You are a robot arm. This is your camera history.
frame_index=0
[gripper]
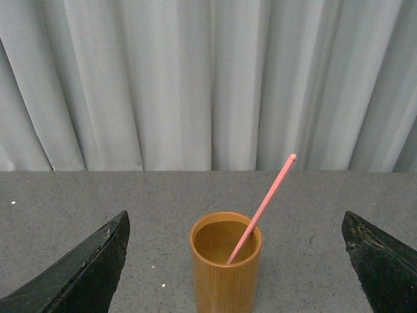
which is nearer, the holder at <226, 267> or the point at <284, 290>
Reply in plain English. The holder at <226, 267> sits closer.
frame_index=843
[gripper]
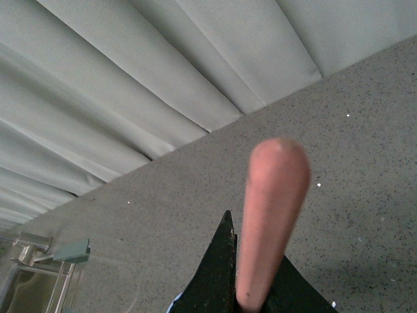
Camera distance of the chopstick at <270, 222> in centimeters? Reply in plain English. Roughly 4.6 cm.
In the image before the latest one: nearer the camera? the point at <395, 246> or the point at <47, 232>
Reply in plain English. The point at <395, 246>, it seems.
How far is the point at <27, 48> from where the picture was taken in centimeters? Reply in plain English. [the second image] The depth is 35.3 cm.
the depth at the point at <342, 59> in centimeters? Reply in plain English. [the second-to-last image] 55.9 cm or so.
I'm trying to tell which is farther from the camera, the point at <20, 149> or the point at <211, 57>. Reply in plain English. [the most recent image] The point at <20, 149> is further away.
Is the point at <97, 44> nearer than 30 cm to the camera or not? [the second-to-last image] no
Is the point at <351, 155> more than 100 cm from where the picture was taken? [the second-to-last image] no
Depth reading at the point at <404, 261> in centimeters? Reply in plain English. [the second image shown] 22.7 cm from the camera.
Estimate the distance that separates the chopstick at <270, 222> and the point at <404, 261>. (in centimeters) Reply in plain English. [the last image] ~25.5 cm
